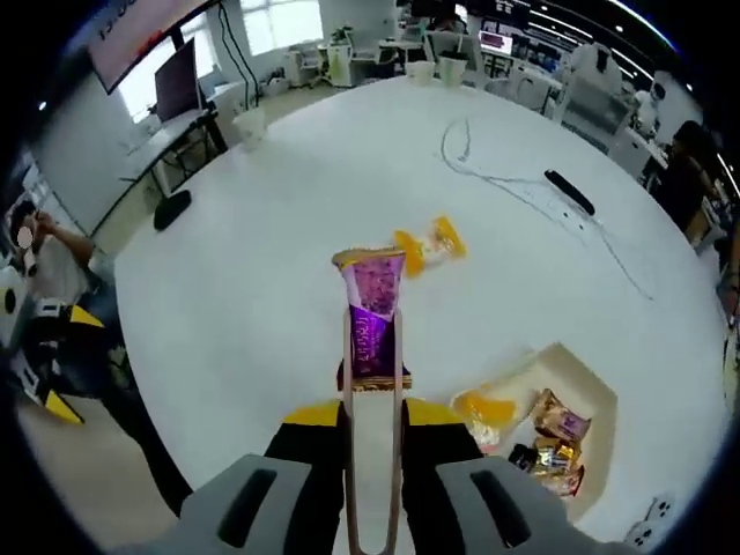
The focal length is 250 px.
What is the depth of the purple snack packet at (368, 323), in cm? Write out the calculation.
Real size ≈ 7.6 cm
Edges: (368, 250), (368, 390)
Size in the image = 390 - 250 = 140 px
Depth = focal length · real size / size in the image = 250 · 7.6 / 140 = 13.6 cm
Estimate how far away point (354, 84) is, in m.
2.613
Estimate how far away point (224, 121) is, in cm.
131.9
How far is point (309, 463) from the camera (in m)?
0.057
